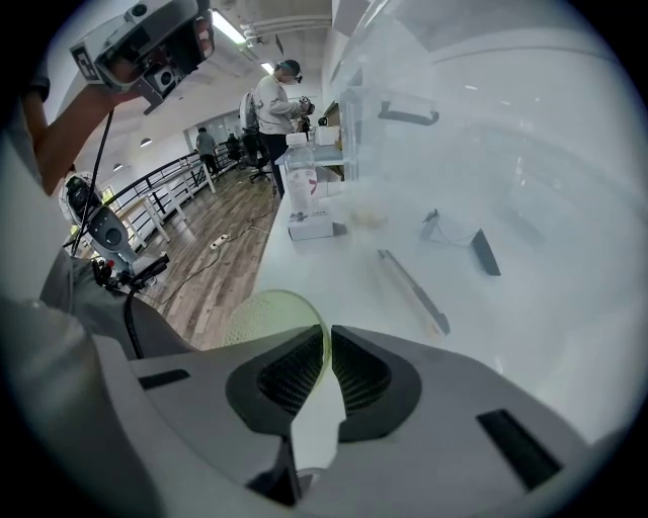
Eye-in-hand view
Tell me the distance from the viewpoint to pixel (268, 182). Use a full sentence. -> Seen from the camera, pixel (268, 182) lies at a depth of 2926 mm.
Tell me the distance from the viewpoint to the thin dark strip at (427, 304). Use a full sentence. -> Seen from the camera, the thin dark strip at (427, 304) lies at a depth of 199 mm.
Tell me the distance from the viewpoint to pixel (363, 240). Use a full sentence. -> Seen from the camera, pixel (363, 240) lies at a depth of 305 mm.
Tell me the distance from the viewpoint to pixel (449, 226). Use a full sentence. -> Seen from the camera, pixel (449, 226) lies at a depth of 253 mm.
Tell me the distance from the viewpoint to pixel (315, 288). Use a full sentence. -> Seen from the camera, pixel (315, 288) lies at a depth of 236 mm.
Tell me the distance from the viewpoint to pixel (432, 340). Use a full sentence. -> Seen from the camera, pixel (432, 340) lies at a depth of 164 mm.
